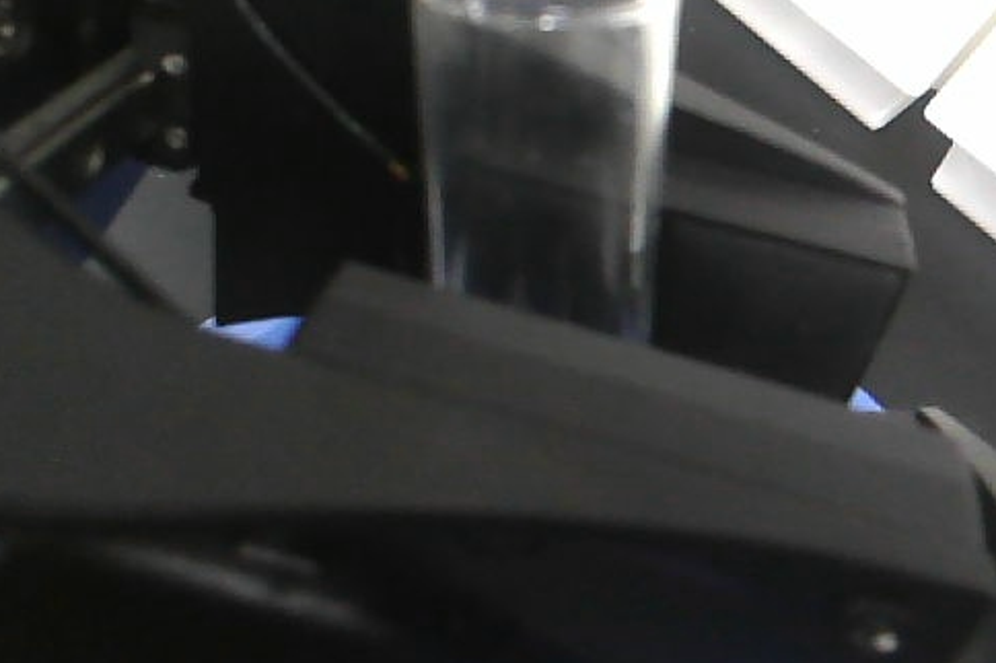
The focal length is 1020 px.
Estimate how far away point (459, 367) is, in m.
0.07
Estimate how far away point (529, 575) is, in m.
0.06
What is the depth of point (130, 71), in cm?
12.0
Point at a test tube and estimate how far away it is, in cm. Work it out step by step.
Pixel: (546, 124)
Edges: (419, 115), (665, 136)
Size in pixels = √((665 - 419)² + (136 - 115)²) = 247 px
Physical size ≈ 2.4 cm
Distance from the camera = focal length · physical size / size in pixels = 1020 · 2.4 / 247 = 9.9 cm
